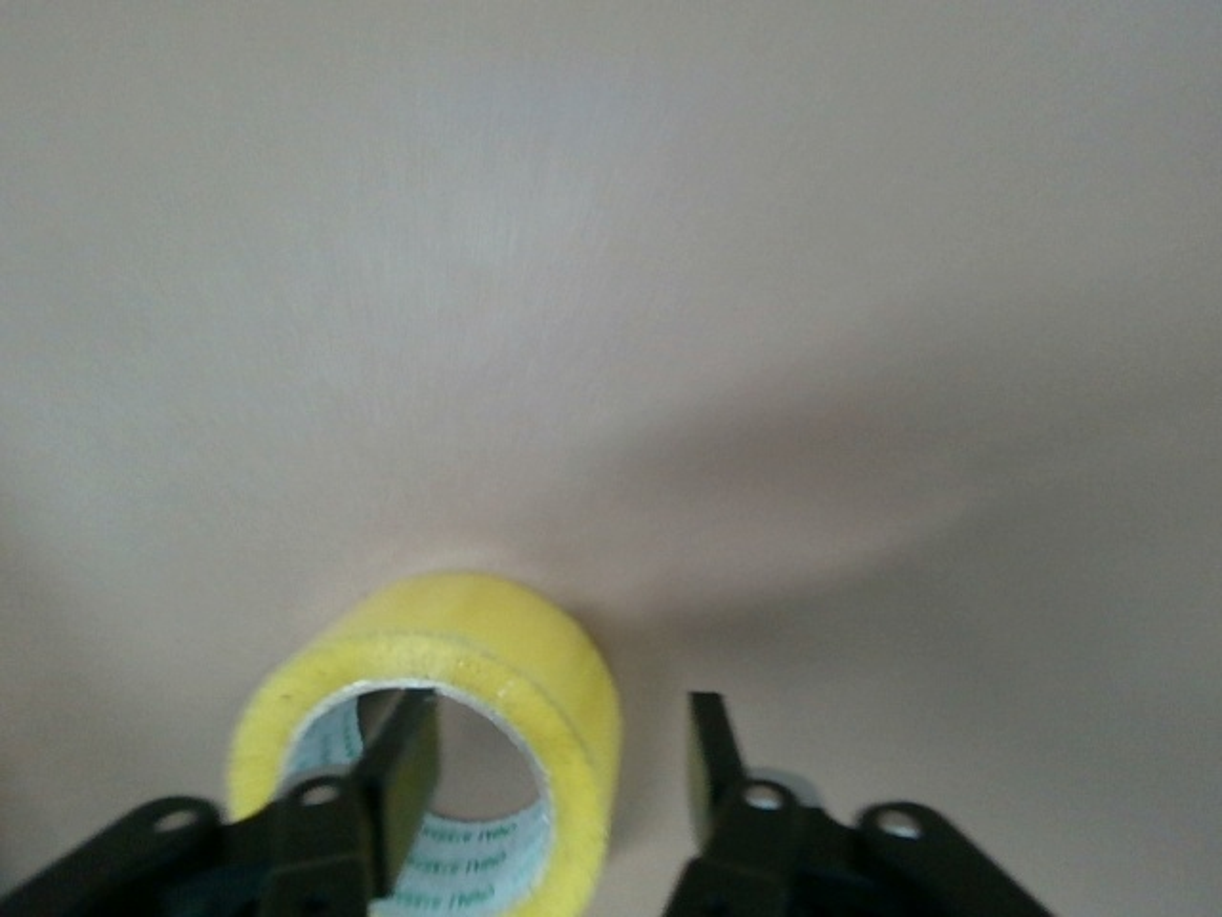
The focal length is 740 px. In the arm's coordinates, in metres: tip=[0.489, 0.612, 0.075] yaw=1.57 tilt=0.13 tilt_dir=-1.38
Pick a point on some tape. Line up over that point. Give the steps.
Tape: pixel (478, 639)
Where the gripper would land: (613, 603)
Gap right in the picture ≈ -0.028 m
Gap up in the picture ≈ 0.009 m (measured in the arm's xy plane; from this camera angle, the point appears below the landing spot)
Picture right, in the arm's axes = (cos(yaw), sin(yaw)) = (cos(1.57), sin(1.57)) = (0.001, 1.000)
Picture up, in the arm's axes = (-sin(yaw), cos(yaw)) = (-1.000, 0.001)
Move = gap right × picture right + gap up × picture up = -0.028 × (0.001, 1.000) + 0.009 × (-1.000, 0.001) = (-0.009, -0.028) m
Goal = tip + move = (0.489, 0.612) + (-0.009, -0.028) = (0.480, 0.584) m
Length of the move = √((-0.009)² + (-0.028)²) = 0.029 m
Lined up before moving (within 0.02 m)? 0.029 ≥ 0.02, so no
